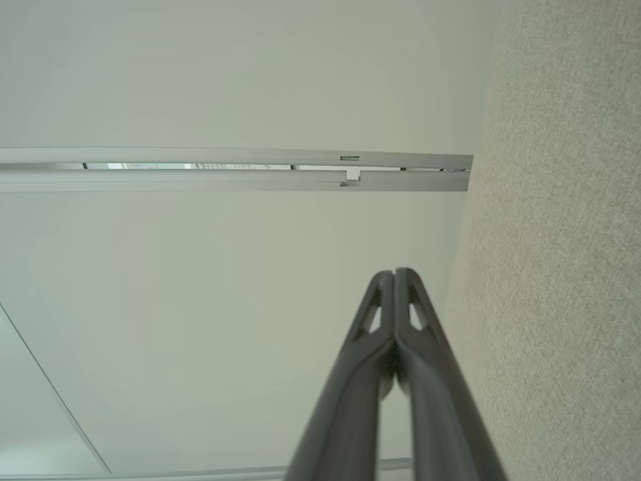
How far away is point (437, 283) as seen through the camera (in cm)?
85.0

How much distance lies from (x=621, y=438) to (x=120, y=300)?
0.89 metres

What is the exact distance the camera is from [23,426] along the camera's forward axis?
1065 millimetres

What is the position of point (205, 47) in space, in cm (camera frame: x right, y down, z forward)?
(-16.8, -28.8, 62.4)

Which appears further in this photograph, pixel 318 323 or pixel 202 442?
pixel 202 442

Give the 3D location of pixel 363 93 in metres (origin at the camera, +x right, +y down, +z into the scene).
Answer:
(0.074, -0.244, 0.652)

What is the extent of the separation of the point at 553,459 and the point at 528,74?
0.25 m

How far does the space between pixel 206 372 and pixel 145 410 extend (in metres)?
0.21

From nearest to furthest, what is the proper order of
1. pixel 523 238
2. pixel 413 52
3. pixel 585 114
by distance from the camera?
1. pixel 585 114
2. pixel 523 238
3. pixel 413 52

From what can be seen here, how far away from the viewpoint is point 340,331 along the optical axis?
3.061 ft

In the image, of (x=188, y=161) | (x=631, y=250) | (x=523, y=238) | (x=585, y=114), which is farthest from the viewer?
(x=188, y=161)

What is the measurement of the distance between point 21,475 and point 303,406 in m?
0.82

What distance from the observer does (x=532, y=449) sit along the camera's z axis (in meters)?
0.23

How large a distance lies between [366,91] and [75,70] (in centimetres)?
44.1

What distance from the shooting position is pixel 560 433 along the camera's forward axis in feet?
0.66

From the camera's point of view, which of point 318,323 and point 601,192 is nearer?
point 601,192

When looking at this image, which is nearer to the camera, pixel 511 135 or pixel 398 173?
pixel 511 135

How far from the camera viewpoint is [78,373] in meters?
0.97

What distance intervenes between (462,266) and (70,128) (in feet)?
2.14

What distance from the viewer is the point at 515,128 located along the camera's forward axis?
26.8cm

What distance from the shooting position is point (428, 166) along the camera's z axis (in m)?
0.72

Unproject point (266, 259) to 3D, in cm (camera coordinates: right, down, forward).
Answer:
(-10.3, 3.9, 81.6)

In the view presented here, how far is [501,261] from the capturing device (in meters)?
0.29
